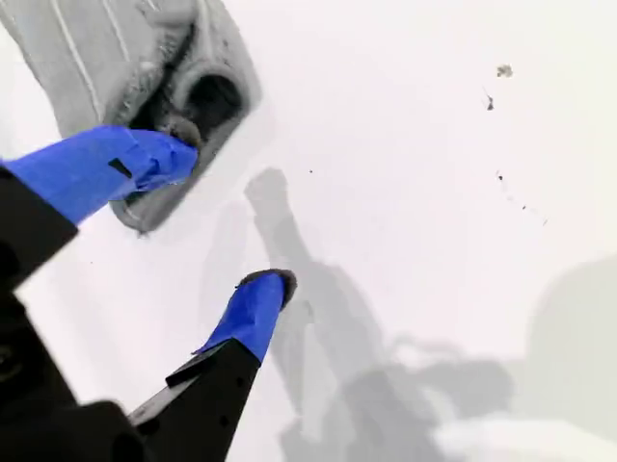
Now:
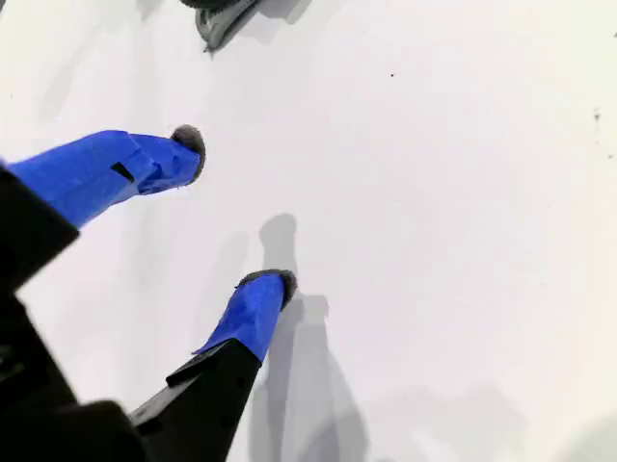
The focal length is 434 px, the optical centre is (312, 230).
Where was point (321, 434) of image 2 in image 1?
out of view
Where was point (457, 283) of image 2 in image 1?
[468, 353]
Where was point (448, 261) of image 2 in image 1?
[453, 336]
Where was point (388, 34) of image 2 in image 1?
[322, 152]
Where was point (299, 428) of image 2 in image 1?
out of view
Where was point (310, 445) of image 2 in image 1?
out of view
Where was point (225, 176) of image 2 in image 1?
[216, 305]
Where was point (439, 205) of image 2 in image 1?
[426, 291]
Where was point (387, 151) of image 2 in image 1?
[362, 254]
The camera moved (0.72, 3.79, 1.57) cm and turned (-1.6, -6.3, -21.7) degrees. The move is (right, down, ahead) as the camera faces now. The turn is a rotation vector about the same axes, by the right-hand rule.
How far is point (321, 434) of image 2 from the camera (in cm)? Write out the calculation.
Match in image 1: out of view, so can't triangulate
Depth by eye ~ 13.4 cm
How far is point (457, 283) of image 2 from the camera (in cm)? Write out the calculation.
Match in image 1: (468, 353)
Lens distortion: small
With the camera's turn undone = (468, 353) rotated by (1.6, 6.3, 21.7) degrees = (464, 404)
Shift in y = 404 - 283 = 121 px
Pixels from centre = 404 - 230 = 174 px
Depth = (focal length * move down - pixels from centre * move ahead) / shift = (434 * 3.79 - 174 * 1.57) / 121 = (1644.86 - 273.18) / 121 = 1371.68 / 121 = 11.3 cm
